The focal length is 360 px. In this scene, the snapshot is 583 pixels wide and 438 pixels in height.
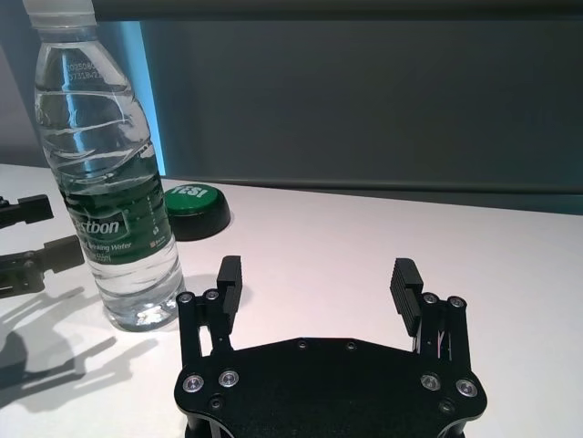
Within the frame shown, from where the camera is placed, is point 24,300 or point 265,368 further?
point 24,300

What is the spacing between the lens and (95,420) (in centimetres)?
21.6

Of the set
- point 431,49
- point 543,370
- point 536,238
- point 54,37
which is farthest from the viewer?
point 431,49

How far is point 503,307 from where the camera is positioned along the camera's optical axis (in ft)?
0.969

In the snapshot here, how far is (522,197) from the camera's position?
0.836m

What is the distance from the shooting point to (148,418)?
216 mm

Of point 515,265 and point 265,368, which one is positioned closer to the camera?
point 265,368

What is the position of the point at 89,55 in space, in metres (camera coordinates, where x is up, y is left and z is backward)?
(0.090, 0.110, -0.191)

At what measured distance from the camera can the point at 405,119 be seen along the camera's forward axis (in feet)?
2.533

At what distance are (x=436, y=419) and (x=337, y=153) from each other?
0.758 metres

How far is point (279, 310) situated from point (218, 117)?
2.219ft

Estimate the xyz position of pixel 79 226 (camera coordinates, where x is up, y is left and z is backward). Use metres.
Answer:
(-0.002, 0.135, -0.225)

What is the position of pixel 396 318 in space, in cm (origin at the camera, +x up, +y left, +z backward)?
(-7.6, -8.2, -28.6)

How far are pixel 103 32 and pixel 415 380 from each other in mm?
1003

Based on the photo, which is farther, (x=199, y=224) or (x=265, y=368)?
(x=199, y=224)

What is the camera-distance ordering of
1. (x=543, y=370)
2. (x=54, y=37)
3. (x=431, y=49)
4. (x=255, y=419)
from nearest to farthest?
(x=255, y=419), (x=54, y=37), (x=543, y=370), (x=431, y=49)

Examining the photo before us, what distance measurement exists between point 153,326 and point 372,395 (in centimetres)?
22.2

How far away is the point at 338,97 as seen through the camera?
2.480ft

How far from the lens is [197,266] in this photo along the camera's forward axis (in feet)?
1.132

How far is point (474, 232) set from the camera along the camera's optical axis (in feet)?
1.295

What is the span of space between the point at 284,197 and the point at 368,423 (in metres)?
0.391

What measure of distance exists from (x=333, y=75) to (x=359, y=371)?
0.719m

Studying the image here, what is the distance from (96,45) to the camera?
0.198 metres
